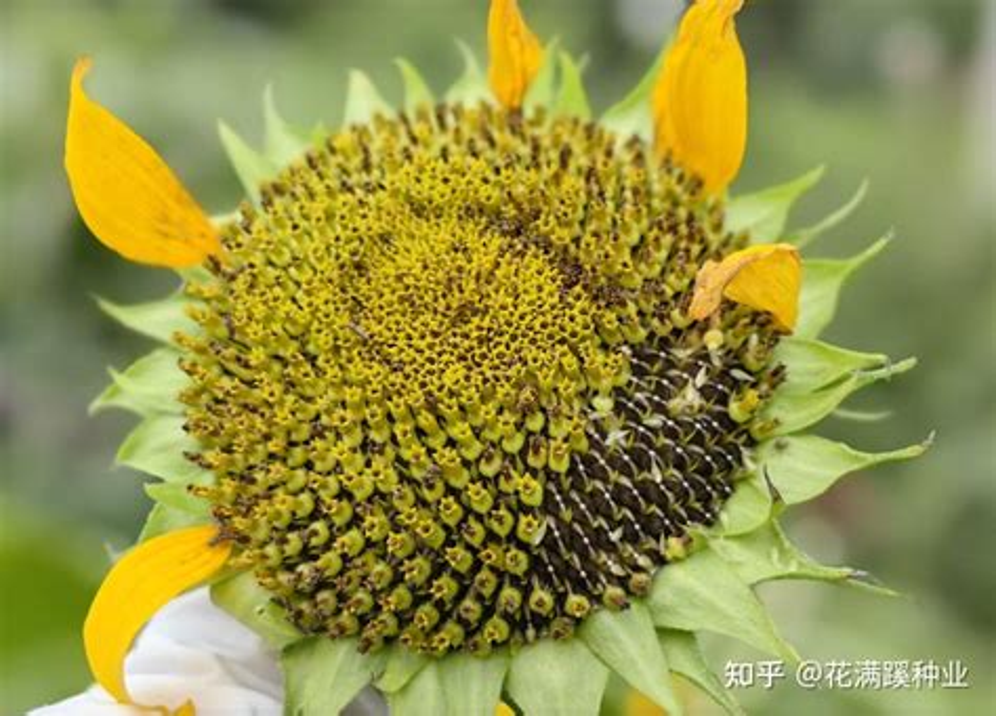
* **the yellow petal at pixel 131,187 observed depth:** 67 centimetres
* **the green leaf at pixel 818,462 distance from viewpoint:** 63 centimetres
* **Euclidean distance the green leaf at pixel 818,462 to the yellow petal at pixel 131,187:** 20 centimetres
